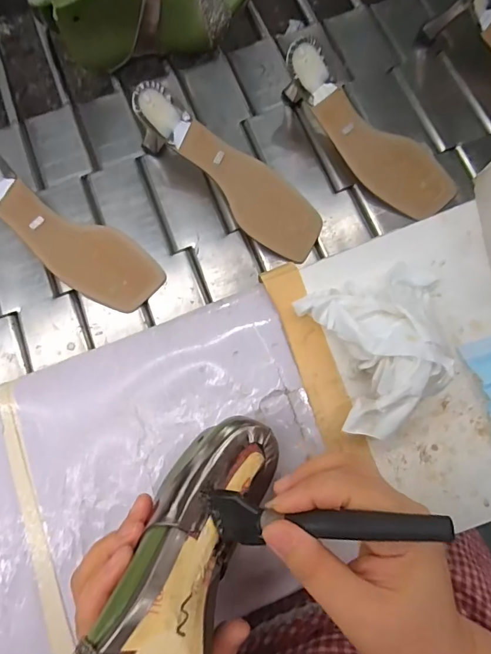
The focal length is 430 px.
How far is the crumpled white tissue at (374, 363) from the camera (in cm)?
35.1
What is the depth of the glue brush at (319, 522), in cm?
23.1
